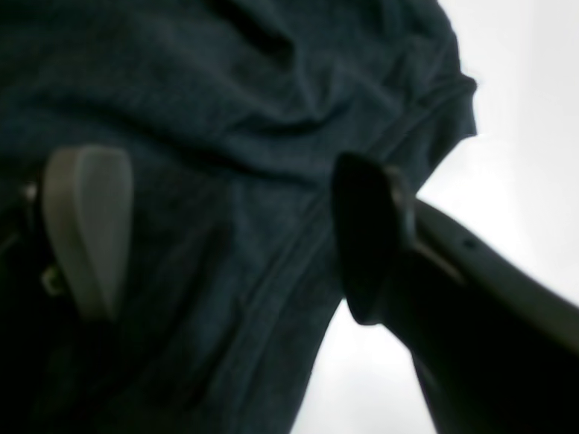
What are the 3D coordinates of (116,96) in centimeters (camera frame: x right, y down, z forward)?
(-5.2, -3.6, 11.5)

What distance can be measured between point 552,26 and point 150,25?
21.7 centimetres

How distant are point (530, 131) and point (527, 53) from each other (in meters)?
0.042

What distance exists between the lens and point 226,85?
0.423ft

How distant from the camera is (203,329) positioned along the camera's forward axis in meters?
0.120

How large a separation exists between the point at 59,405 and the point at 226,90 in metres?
0.101

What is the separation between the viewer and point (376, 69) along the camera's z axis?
0.168 metres

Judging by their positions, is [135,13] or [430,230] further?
[135,13]

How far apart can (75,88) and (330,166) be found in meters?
0.088

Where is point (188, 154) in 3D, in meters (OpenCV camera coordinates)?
(-0.033, -0.020, 0.127)

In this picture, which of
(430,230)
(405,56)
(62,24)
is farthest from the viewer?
(405,56)

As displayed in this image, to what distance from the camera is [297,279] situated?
13.9 cm

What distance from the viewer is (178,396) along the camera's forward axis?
0.373ft

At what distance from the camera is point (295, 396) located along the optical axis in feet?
0.430

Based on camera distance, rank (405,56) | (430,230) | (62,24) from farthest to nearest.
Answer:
(405,56) → (62,24) → (430,230)

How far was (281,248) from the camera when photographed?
0.138 meters

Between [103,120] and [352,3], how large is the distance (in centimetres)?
10.9

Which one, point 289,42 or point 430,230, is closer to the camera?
point 430,230

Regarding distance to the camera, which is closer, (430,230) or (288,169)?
(430,230)

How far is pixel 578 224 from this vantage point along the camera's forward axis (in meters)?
0.218

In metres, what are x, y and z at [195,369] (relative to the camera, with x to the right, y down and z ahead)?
(-0.028, 0.045, 0.117)

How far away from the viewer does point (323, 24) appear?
16.0 cm
